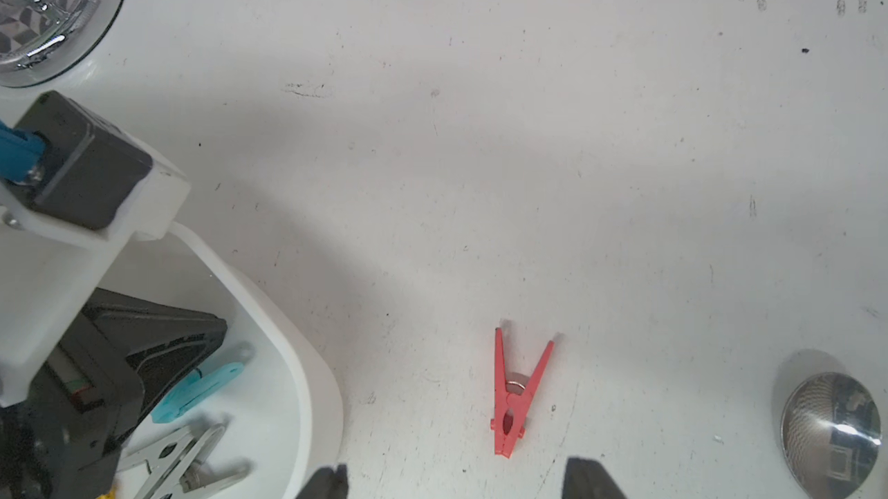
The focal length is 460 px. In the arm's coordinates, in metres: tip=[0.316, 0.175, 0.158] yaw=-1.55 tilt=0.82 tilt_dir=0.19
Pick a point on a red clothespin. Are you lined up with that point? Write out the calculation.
Red clothespin: pixel (509, 402)
Going straight down, the gripper lands at: (476, 427)
Error right in the image ≈ 0.016 m
Error up in the image ≈ 0.011 m
Image right, in the arm's axes = (cos(yaw), sin(yaw)) = (cos(-1.55), sin(-1.55)) = (0.021, -1.000)
Image up, in the arm's axes = (-sin(yaw), cos(yaw)) = (1.000, 0.021)
Move = error right × image right + error up × image up = 0.016 × (0.021, -1.000) + 0.011 × (1.000, 0.021) = (0.011, -0.016) m
Target = tip + move = (0.316, 0.175) + (0.011, -0.016) = (0.327, 0.159) m
Length of the move = √(0.011² + (-0.016)²) = 0.019 m
Lined up (within 0.02 m)? 0.019 < 0.02, so yes
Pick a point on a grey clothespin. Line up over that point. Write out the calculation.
Grey clothespin: pixel (172, 488)
Going straight down, the gripper lands at: (476, 427)
Error right in the image ≈ -0.160 m
Error up in the image ≈ -0.031 m
Image right, in the arm's axes = (cos(yaw), sin(yaw)) = (cos(-1.55), sin(-1.55)) = (0.021, -1.000)
Image up, in the arm's axes = (-sin(yaw), cos(yaw)) = (1.000, 0.021)
Move = error right × image right + error up × image up = -0.160 × (0.021, -1.000) + (-0.031) × (1.000, 0.021) = (-0.034, 0.159) m
Target = tip + move = (0.316, 0.175) + (-0.034, 0.159) = (0.282, 0.334) m
Length of the move = √((-0.034)² + 0.159²) = 0.163 m
Lined up already (within 0.02 m)? 0.163 ≥ 0.02, so no
